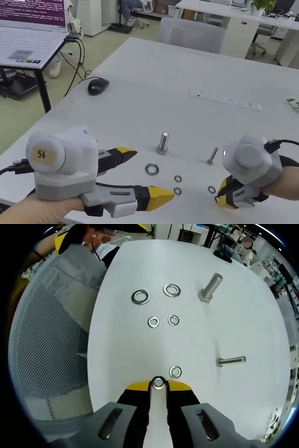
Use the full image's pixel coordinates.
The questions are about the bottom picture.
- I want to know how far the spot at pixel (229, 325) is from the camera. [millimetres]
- Looks like 164mm.
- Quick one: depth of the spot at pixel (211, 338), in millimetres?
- About 156mm from the camera.
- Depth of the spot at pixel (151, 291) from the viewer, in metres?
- I'd say 0.179m.
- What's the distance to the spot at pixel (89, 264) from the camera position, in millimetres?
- Around 164mm.
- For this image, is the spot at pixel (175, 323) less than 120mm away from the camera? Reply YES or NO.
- NO
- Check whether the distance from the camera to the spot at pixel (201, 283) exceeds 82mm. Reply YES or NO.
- YES
